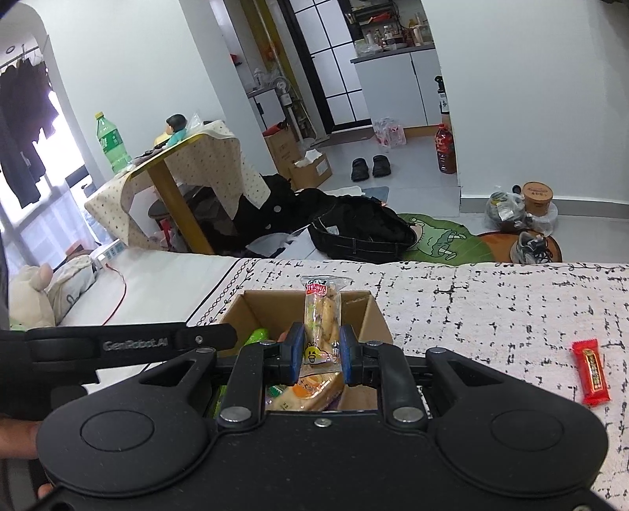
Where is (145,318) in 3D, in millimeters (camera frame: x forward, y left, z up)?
(536, 379, -127)

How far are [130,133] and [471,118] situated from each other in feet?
5.751

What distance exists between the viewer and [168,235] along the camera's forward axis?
1.369 meters

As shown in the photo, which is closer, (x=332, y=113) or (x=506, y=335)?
(x=506, y=335)

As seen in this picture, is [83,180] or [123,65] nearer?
[123,65]

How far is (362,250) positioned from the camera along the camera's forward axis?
1028 mm

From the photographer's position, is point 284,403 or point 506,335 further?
point 506,335

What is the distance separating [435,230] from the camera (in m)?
1.210

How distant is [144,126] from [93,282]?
1.072 meters

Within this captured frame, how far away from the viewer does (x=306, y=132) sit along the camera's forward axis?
3.073 meters

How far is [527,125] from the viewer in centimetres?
87.4

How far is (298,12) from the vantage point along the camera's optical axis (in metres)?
2.254

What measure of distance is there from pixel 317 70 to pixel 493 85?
2372mm

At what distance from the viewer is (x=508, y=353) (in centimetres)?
24.5

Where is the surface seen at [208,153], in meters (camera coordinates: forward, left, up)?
(1.129, 0.490, 0.448)

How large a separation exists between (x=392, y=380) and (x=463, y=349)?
25.0 centimetres

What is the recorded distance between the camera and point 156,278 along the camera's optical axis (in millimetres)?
654

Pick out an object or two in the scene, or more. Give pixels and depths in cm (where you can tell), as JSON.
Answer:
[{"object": "patterned bedspread", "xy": [491, 299], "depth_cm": 30.1}, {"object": "black bag", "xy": [362, 232], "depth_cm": 107.0}, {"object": "green mat", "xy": [444, 240], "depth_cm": 113.3}, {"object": "open cardboard box", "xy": [366, 315], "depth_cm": 24.2}, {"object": "red wrapped bar", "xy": [591, 372]}]
